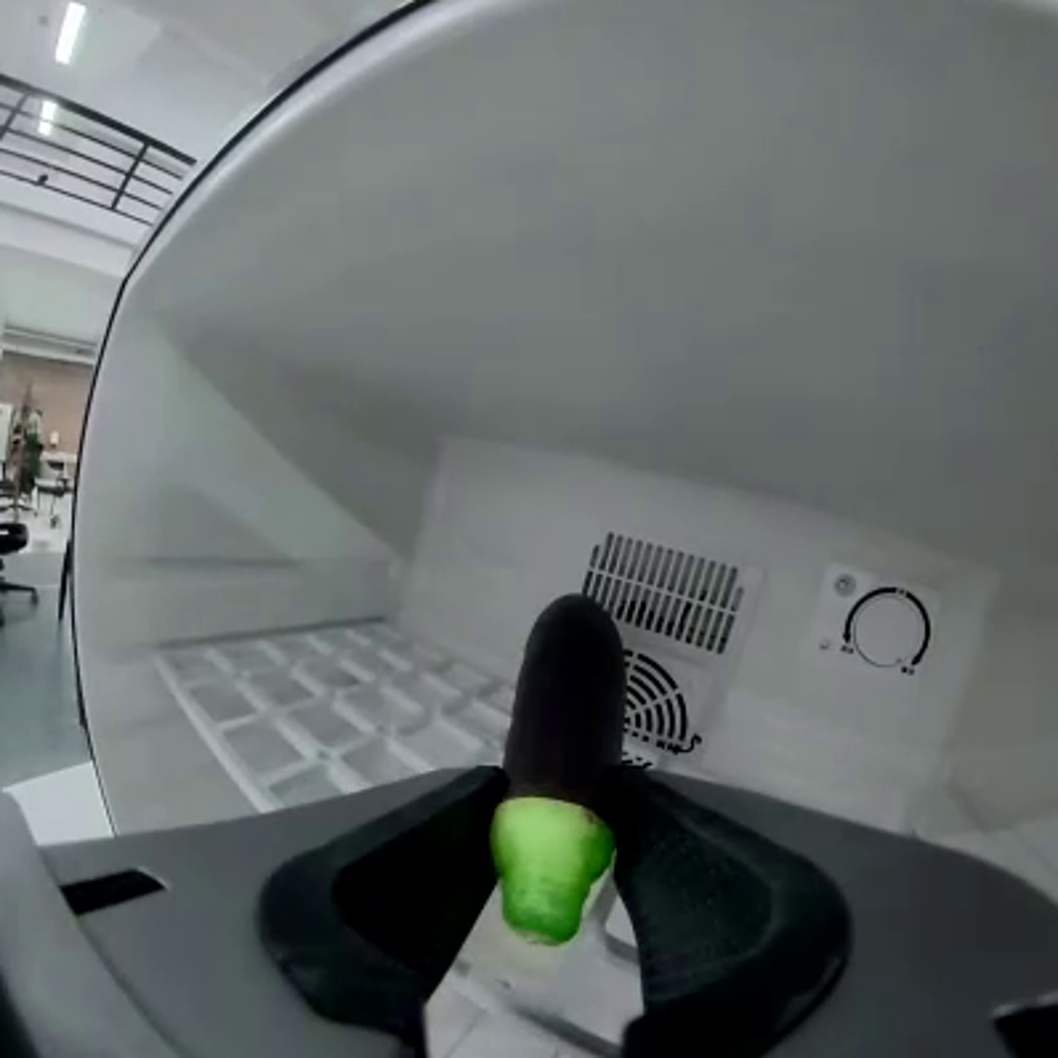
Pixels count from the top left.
Q1. Can the hand, opened 7 centimeters, get around the vent at pixel 673,594?
A1. yes

Q2. please estimate depth for the vent at pixel 673,594
Measure in centimetres.
A2. 21.1

Q3. Sanity check: how long is the vent at pixel 673,594 really (centimetres)?
A3. 8.6

